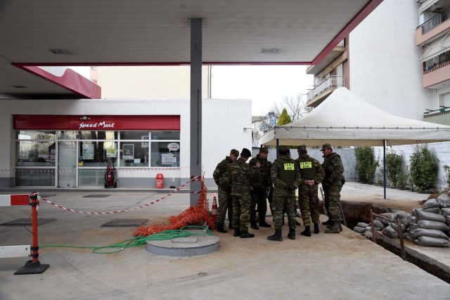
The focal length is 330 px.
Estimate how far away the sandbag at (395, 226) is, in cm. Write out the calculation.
Opposite edges: (389, 225), (406, 227)
True size ≈ 35.0 cm
Apparent size = √((406 − 389)² + (227 − 225)²) = 17 px
Distance from the camera = focal length × true size / apparent size = 330 × 35.0 / 17 = 679.4 cm
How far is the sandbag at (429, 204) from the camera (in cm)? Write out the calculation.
Opposite edges: (422, 206), (439, 204)
True size ≈ 34.3 cm
Apparent size = √((439 − 422)² + (206 − 204)²) = 17 px
Distance from the camera = focal length × true size / apparent size = 330 × 34.3 / 17 = 665.8 cm
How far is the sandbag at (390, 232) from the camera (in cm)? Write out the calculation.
Opposite edges: (382, 229), (398, 237)
True size ≈ 35.3 cm
Apparent size = √((398 − 382)² + (237 − 229)²) = 18 px
Distance from the camera = focal length × true size / apparent size = 330 × 35.3 / 18 = 647.2 cm
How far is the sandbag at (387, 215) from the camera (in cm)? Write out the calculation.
Opposite edges: (380, 213), (392, 217)
True size ≈ 28.7 cm
Apparent size = √((392 − 380)² + (217 − 213)²) = 13 px
Distance from the camera = focal length × true size / apparent size = 330 × 28.7 / 13 = 728.5 cm
